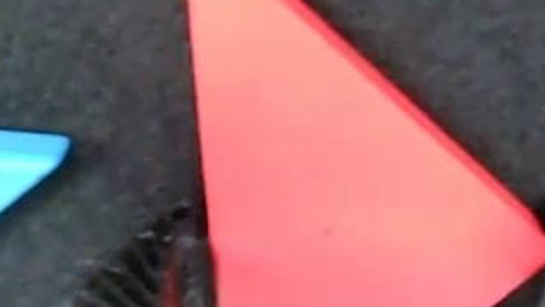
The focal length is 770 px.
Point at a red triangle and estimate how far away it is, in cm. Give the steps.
Location: (363, 237)
Opposite edges: (207, 202), (487, 175)
Span in pixels = √((487 - 207)² + (202 - 175)²) = 281 px
Real span ≈ 4.0 cm
Distance from the camera = focal length × real span / span in pixels = 770 × 4.0 / 281 = 11.0 cm
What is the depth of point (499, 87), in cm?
11.2
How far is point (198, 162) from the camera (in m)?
0.11
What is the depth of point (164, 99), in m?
0.11
